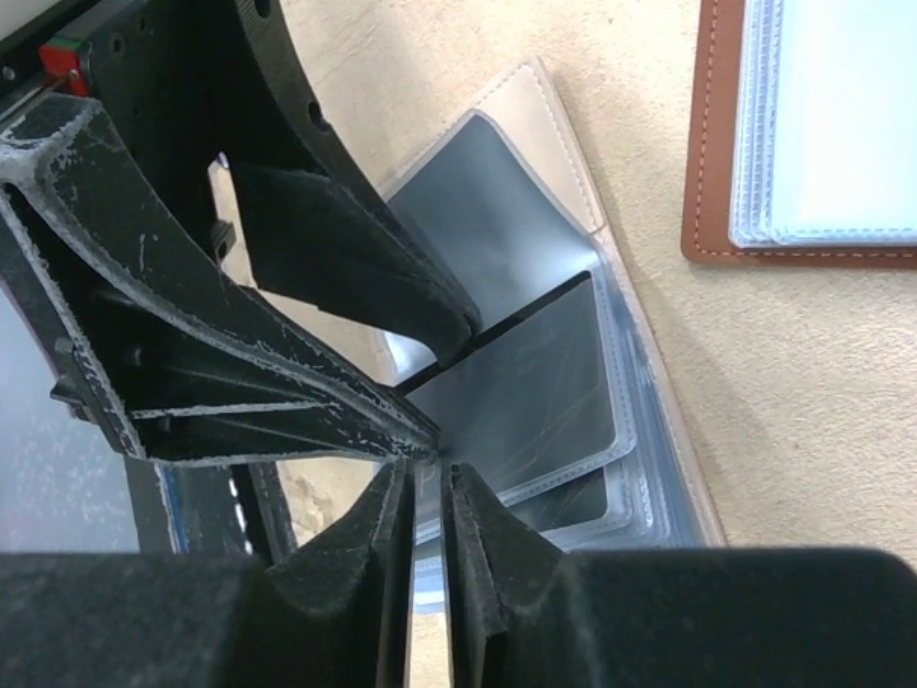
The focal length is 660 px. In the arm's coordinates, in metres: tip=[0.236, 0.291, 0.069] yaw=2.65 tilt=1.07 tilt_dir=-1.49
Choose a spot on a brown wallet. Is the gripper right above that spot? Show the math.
Brown wallet: at (707, 185)
Going straight down, the gripper lands at: (518, 480)
Error right in the image: about 0.046 m
Error up in the image: about 0.071 m
Image right, in the arm's axes = (cos(yaw), sin(yaw)) = (cos(2.65), sin(2.65)) = (-0.882, 0.472)
Image up, in the arm's axes = (-sin(yaw), cos(yaw)) = (-0.472, -0.882)
Move = error right * image right + error up * image up = 0.046 * (-0.882, 0.472) + 0.071 * (-0.472, -0.882) = (-0.074, -0.041) m
Target = tip + move = (0.236, 0.291) + (-0.074, -0.041) = (0.162, 0.250) m
Length of the move = sqrt((-0.074)^2 + (-0.041)^2) = 0.085 m
Lined up (within 0.02 m)? 0.085 >= 0.02, so no
